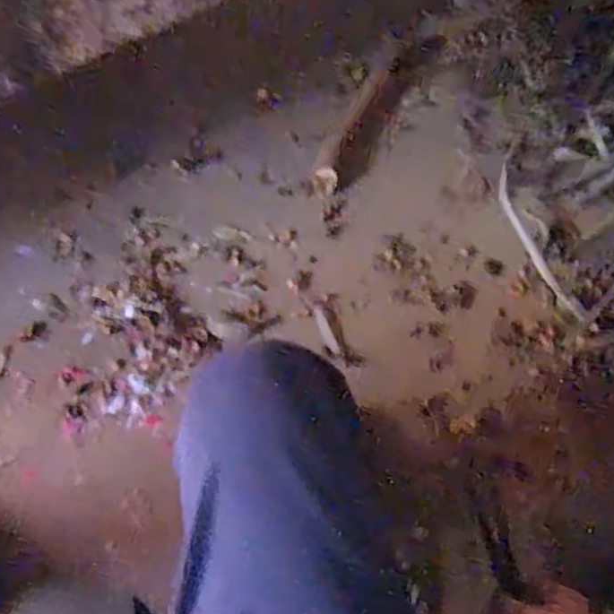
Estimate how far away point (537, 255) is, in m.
0.893
